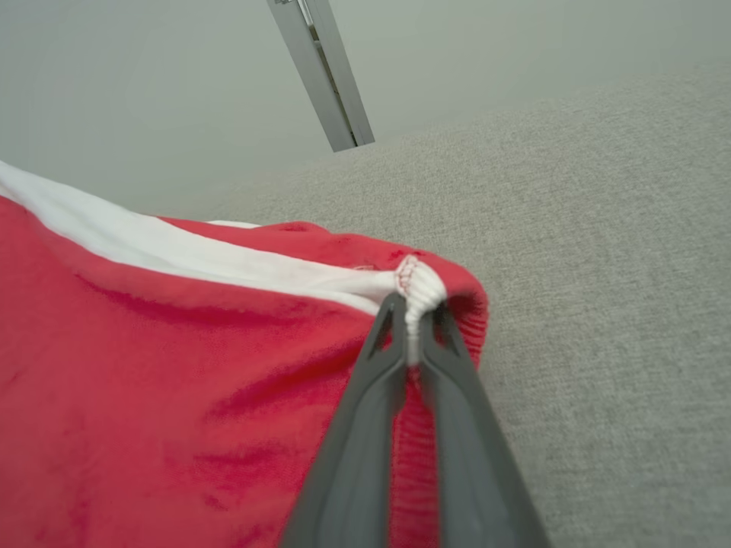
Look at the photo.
Which of pixel column 458, row 141 and pixel column 638, row 355 is the camera farther from?
pixel column 458, row 141
Next: pixel column 678, row 230 or pixel column 68, row 20, which is closer to the camera?
pixel column 678, row 230
Seen from the camera, which is farther off, pixel column 77, row 140 or pixel column 363, row 40?
pixel column 77, row 140
How far is pixel column 227, row 116 from where the picture was taken (millimeters)?
approx. 632 millimetres
Taking depth into account, what's the distance between pixel column 77, row 140 and pixel column 678, row 230 (millimeters)?
approx. 873 millimetres
